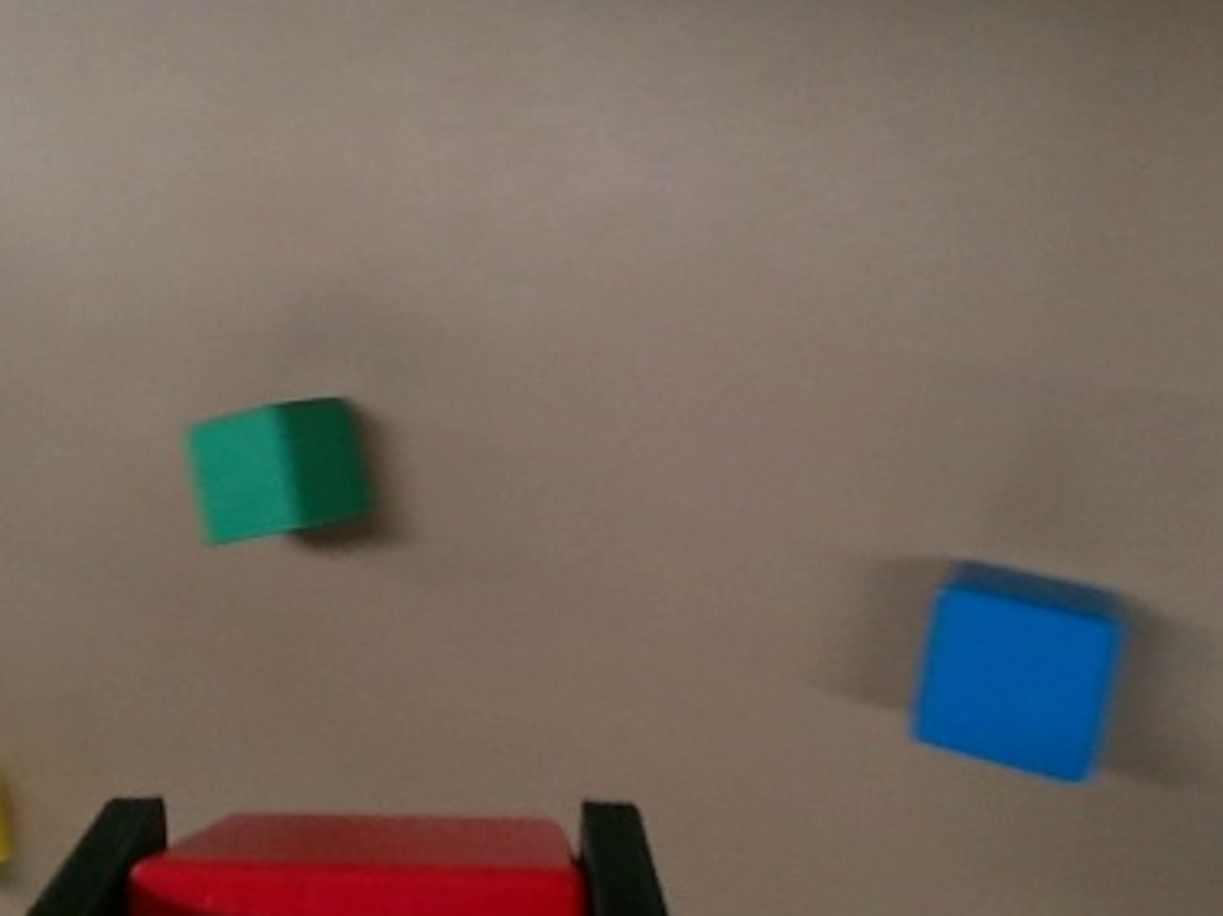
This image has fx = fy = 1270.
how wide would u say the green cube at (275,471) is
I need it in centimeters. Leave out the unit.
6.7
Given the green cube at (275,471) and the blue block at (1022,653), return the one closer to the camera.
blue block
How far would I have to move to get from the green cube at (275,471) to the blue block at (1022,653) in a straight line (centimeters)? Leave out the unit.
27.1
